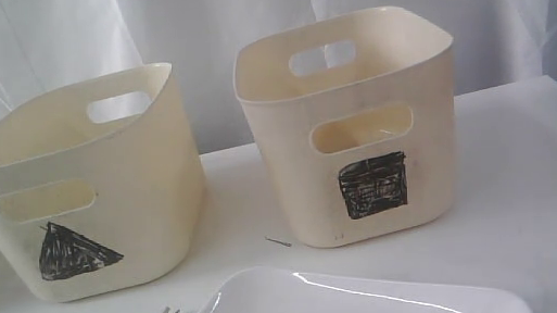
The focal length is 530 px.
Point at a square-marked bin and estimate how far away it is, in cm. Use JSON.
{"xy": [354, 137], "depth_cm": 55.1}
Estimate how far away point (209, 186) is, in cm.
59.3
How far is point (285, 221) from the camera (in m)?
0.48
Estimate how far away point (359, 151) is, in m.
0.36
